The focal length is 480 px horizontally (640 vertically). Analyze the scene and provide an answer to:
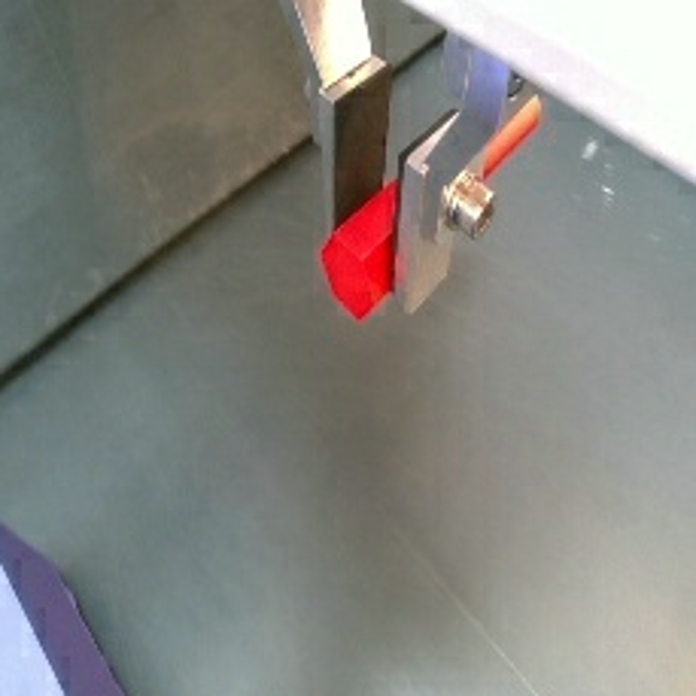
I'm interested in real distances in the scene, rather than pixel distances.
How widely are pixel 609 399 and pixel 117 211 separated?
234 millimetres

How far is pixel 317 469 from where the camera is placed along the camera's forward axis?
0.194 metres

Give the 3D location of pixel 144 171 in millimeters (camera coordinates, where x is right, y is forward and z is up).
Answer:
(-96, 224, 62)

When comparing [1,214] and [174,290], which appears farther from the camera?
[174,290]

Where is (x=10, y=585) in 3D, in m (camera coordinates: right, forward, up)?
(-0.085, 0.120, -0.045)

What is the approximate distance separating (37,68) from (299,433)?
0.519 feet

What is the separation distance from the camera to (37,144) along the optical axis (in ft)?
0.655

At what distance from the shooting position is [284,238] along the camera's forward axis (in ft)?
0.811

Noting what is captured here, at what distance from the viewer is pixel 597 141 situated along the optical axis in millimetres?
293

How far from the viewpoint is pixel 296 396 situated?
208 mm

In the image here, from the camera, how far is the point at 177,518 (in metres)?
0.184

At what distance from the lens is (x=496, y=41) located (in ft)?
0.231

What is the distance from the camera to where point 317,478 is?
0.193 m

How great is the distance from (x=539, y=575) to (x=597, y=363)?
0.086 metres

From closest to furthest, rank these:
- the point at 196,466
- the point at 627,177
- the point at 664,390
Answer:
1. the point at 196,466
2. the point at 664,390
3. the point at 627,177

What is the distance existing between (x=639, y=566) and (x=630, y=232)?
0.468 ft

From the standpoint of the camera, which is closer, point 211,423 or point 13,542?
point 13,542

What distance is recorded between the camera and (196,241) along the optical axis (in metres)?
0.244

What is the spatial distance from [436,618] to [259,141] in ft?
0.637

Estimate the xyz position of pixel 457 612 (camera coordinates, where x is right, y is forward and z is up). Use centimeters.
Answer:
(4.0, 17.3, -7.2)

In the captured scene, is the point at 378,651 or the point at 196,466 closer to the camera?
the point at 378,651

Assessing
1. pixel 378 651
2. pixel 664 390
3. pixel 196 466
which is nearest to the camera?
pixel 378 651

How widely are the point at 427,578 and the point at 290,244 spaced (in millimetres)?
138
